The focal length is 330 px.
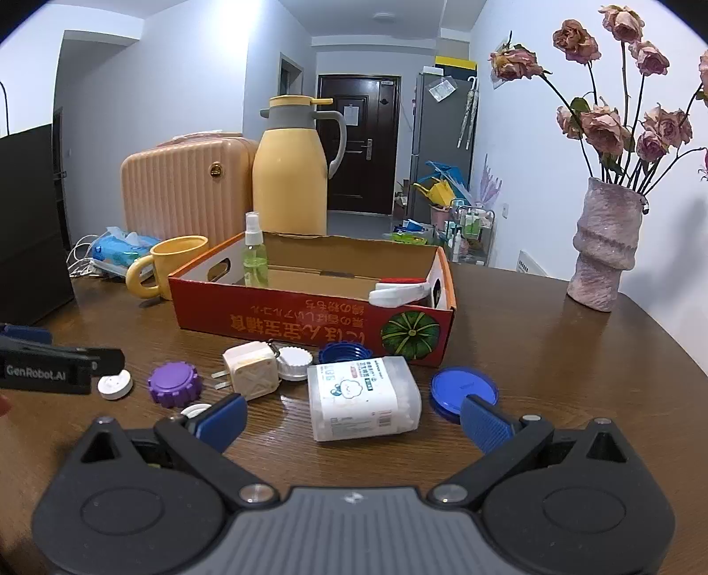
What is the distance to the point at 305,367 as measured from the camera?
306 millimetres

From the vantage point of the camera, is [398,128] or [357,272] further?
[398,128]

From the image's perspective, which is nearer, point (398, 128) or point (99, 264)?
point (99, 264)

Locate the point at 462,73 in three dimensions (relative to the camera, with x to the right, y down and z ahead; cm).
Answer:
(99.0, -226.8, 228.9)

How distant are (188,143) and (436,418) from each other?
607 millimetres

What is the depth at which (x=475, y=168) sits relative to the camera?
2431 millimetres

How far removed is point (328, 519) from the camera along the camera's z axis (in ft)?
0.160

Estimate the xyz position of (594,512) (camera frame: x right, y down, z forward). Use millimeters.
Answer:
(45, 36, 41)

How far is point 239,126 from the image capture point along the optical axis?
91.39 inches

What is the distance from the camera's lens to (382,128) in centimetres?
397.6

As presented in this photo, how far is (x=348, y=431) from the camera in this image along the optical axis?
23.8cm

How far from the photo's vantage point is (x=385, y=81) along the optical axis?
365.1 centimetres

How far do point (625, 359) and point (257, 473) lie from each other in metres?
0.496

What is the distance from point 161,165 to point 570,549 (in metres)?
0.701

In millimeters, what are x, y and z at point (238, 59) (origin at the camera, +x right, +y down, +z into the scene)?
(-996, -2210, 2016)

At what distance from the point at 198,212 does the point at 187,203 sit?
1.11 inches

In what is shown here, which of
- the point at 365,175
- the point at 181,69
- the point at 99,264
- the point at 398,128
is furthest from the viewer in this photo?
the point at 365,175

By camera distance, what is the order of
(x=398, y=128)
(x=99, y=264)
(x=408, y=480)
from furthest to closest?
(x=398, y=128) → (x=99, y=264) → (x=408, y=480)

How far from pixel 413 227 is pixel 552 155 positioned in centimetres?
181.9

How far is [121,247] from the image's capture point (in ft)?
1.561

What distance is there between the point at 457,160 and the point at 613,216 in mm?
2615

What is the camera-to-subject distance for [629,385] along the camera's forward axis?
1.019 feet

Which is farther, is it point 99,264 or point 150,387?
point 99,264
